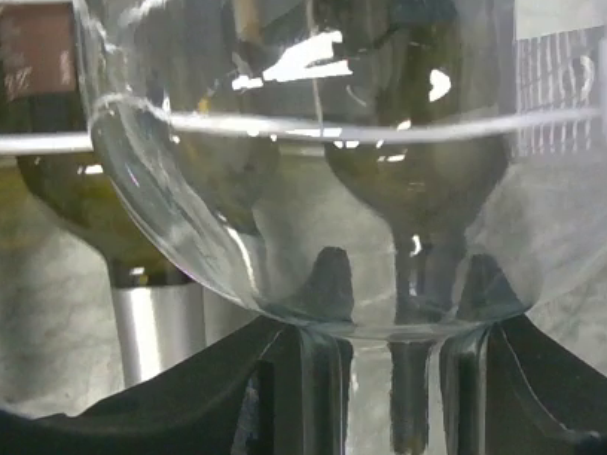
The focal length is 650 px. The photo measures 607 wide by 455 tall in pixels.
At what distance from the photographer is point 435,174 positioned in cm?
10.0

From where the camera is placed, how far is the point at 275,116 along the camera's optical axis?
0.10 meters

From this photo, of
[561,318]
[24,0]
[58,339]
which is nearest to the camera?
[24,0]

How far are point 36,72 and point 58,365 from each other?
0.14 meters

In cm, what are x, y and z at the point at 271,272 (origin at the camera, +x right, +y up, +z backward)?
(-0.5, -0.7, -10.7)

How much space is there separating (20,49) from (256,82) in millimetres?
125

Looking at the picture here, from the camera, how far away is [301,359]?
111 millimetres

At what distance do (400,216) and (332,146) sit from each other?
0.01 m

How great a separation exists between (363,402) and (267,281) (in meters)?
0.03

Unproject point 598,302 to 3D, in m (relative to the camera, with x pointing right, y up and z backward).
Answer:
(0.126, -0.032, -0.259)

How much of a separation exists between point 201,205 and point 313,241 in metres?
0.02

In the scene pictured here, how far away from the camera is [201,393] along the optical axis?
8.4 cm

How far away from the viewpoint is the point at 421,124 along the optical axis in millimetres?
98

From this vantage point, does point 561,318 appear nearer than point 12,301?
Yes

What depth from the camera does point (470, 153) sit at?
0.10 meters

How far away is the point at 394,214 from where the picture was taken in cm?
10.1

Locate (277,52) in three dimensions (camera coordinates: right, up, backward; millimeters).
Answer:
(-4, 26, -98)

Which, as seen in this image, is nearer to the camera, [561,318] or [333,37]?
[333,37]

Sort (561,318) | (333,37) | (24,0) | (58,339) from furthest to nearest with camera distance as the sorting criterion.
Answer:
(58,339), (561,318), (24,0), (333,37)

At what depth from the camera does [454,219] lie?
102mm

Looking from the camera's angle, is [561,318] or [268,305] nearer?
[268,305]

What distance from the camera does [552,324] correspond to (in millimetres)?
262
